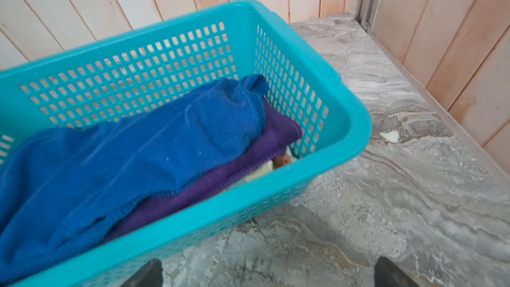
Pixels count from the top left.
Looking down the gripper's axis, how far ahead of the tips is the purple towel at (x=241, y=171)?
About 0.106 meters

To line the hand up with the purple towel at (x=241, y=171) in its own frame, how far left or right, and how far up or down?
0.023 meters to the left, 0.021 meters down

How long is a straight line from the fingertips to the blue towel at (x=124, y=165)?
About 0.166 meters

